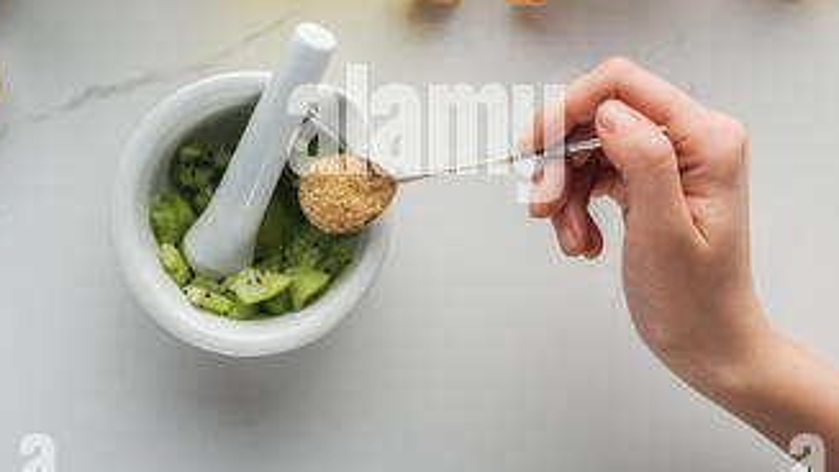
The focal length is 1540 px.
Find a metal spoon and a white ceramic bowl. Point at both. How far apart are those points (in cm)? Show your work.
Metal spoon: pixel (473, 165), depth: about 61.6 cm
White ceramic bowl: pixel (150, 183), depth: about 60.7 cm
Gap in the image plane: about 12.8 cm
Depth gap = 61.6 - 60.7 = 0.9 cm
Straight-line distance = sqrt(gap in the image plane^2 + depth gap^2) = sqrt(12.8^2 + 0.9^2) = 12.8 cm
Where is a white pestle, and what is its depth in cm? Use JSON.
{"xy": [257, 160], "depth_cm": 58.4}
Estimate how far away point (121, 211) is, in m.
0.593
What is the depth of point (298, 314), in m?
0.596
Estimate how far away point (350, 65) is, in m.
0.670
